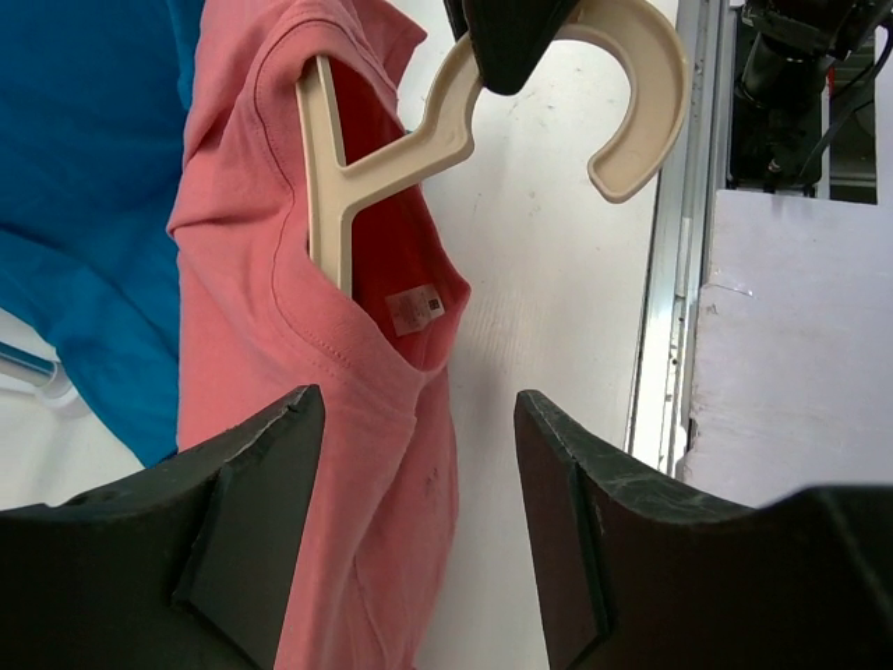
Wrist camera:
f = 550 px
[request] How far forward, along the gripper's axis, is the t-shirt seen at (271,328) from the tips of the jaws? Measure in millimeters.
[reply] ~43 mm
[request] After going 750 mm forward, am I still short of the cloth seen at (98,70)?
[reply] No
[request] hmm, the t-shirt seen at (271,328)... left of my hand or right?
[reply] Left
[request] Should the TCP slide left or right to align with the cloth seen at (98,70)?
[reply] Left
